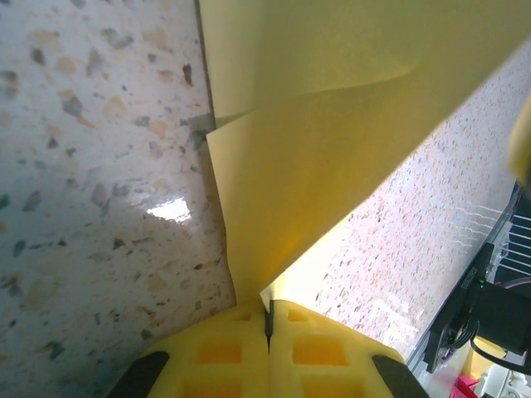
Operator: Lateral shift needed to align the end effector with the paper sheet at (347, 82), in centimeters?
Robot: Maybe 1.9 cm to the right.
Operator: How far ahead of the fingertips is the paper sheet at (347, 82), measured along the gripper's pointing direction, in centimeters?
Robot: Around 2.0 cm forward.
Operator: Wrist camera view: which way, up or down, to aim the gripper at the paper sheet at (347, 82)?
Robot: Shift up, then it points at the paper sheet at (347, 82).
